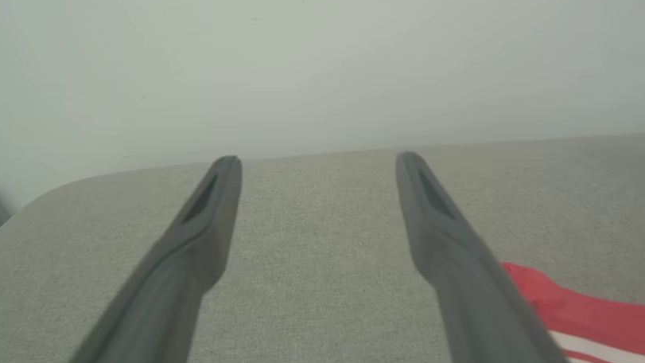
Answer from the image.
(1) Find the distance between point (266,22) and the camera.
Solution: Somewhere near 60.4 cm.
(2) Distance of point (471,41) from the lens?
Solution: It's 61.9 cm away.
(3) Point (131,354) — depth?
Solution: Roughly 6.2 cm from the viewpoint.
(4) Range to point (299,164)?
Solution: Depth: 51.8 cm.
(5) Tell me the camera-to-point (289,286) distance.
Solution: Roughly 32.8 cm from the viewpoint.
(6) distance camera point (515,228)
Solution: That's 36.1 cm.
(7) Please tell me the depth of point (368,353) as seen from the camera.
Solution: Depth: 27.5 cm.
